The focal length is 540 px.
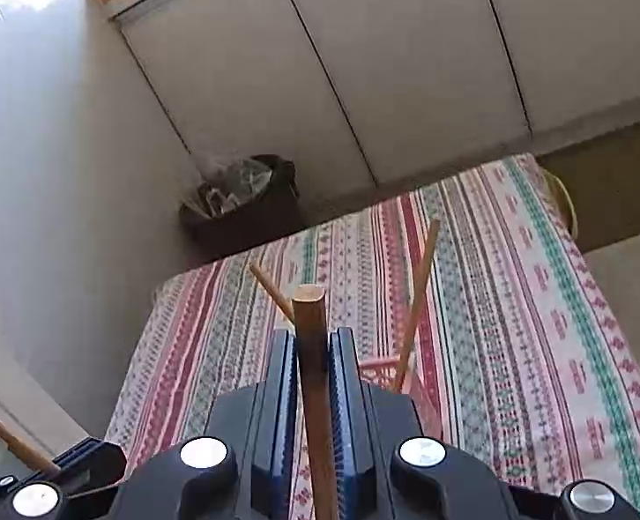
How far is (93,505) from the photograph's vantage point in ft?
0.25

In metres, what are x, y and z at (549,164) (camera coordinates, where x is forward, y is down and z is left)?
(1.201, -0.220, -0.548)

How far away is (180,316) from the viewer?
2.538 feet

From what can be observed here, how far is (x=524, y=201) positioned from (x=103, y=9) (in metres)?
0.99

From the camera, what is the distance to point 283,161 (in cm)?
115.1

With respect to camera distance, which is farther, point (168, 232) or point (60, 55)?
point (168, 232)

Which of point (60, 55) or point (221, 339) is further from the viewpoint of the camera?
point (60, 55)

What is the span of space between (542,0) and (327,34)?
47.7 centimetres

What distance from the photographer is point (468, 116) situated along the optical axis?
3.871ft

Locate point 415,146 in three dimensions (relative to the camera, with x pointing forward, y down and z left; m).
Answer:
(1.237, -0.262, -0.224)

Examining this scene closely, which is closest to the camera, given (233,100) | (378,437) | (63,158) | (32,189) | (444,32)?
(378,437)

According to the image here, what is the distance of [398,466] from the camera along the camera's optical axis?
79 mm

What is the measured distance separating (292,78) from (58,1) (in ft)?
1.77

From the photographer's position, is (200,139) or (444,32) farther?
(200,139)

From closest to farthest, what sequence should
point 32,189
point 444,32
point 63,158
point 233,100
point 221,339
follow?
point 221,339 < point 32,189 < point 63,158 < point 444,32 < point 233,100

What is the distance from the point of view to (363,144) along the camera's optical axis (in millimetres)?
1242

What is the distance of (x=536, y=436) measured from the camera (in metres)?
0.41

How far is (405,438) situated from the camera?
0.09 metres

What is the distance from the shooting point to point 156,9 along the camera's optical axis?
1.08 meters

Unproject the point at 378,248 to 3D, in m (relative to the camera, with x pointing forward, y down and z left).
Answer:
(0.709, -0.014, -0.076)

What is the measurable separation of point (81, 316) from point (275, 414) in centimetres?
80.8

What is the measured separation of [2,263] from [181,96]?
668 mm

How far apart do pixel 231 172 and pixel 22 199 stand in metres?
0.56
